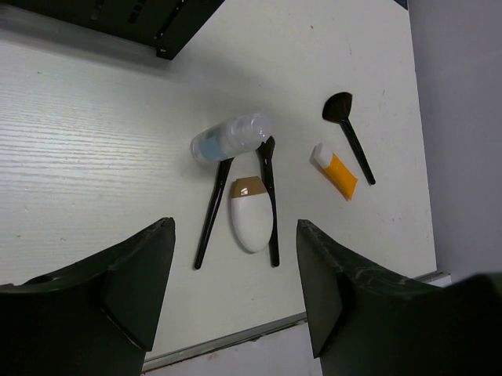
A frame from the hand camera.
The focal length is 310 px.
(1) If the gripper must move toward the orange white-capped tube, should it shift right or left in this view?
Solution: right
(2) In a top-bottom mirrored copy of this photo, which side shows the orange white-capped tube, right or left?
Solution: right
